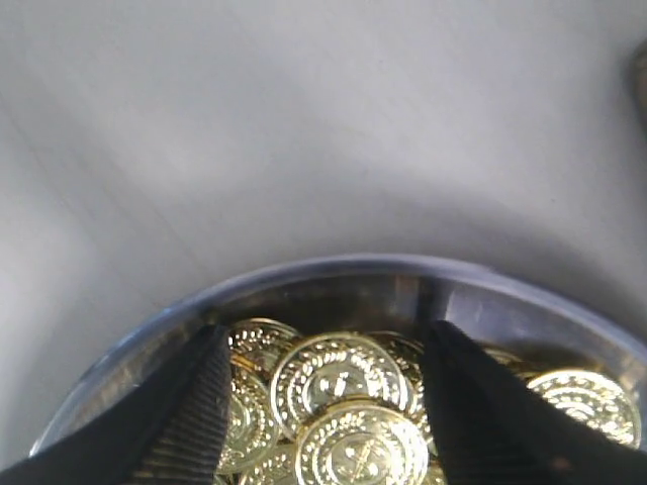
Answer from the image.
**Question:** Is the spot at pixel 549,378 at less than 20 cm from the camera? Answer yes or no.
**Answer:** Yes

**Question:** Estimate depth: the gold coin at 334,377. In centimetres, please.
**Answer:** 12.2 cm

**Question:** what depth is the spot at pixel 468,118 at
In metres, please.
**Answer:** 0.126 m

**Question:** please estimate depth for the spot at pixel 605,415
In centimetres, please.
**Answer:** 12.2 cm

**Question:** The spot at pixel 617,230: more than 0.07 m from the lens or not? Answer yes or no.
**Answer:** Yes

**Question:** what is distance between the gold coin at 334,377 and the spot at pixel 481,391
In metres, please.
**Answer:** 0.044 m

